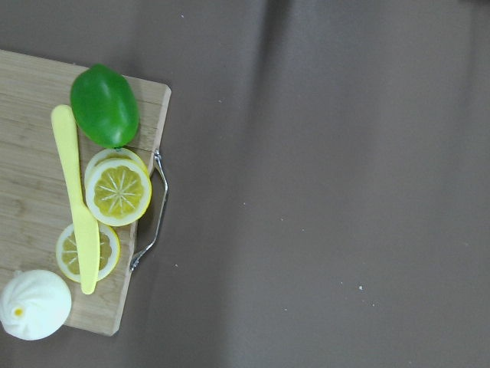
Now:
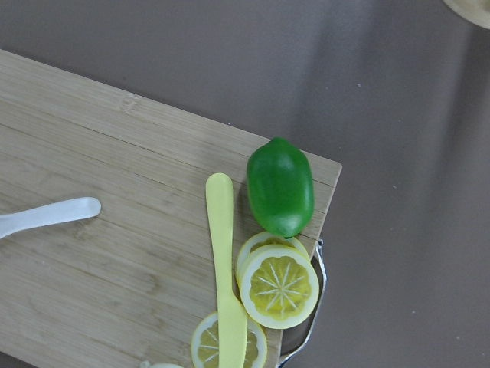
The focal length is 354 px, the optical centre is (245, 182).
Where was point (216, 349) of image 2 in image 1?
[76, 252]
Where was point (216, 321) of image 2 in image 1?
[73, 229]
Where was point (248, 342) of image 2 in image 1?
[102, 243]
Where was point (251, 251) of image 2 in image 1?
[94, 166]
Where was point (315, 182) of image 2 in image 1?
[145, 102]
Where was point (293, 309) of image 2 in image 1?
[131, 208]
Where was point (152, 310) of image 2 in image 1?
[21, 229]
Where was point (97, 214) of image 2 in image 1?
out of view
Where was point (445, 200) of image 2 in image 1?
[262, 107]
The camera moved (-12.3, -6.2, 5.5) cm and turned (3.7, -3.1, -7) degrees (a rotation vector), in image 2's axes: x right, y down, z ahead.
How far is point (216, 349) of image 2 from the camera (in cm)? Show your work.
Same point in image 1: (76, 252)
Lens distortion: small
Corrected for the turn = (76, 252) rotated by (-3.7, 3.1, 7) degrees = (88, 254)
Parallax in x = 88 - 216 = -128 px
Pixels from centre = 88 - 245 = -157 px
Depth = (focal length * move right - pixels from centre * move ahead) / parallax = (354 * (-12.3) - (-157) * 5.5) / (-128) = (-4354.2 - (-863.5)) / (-128) = -3490.7 / (-128) = 27.3 cm
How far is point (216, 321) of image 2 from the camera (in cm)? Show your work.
Same point in image 1: (73, 229)
Lens distortion: small
Corrected for the turn = (73, 229) rotated by (-3.7, 3.1, 7) degrees = (89, 231)
Parallax in x = 89 - 216 = -127 px
Pixels from centre = 89 - 245 = -156 px
Depth = (focal length * move right - pixels from centre * move ahead) / parallax = (354 * (-12.3) - (-156) * 5.5) / (-127) = (-4354.2 - (-858)) / (-127) = -3496.2 / (-127) = 27.5 cm
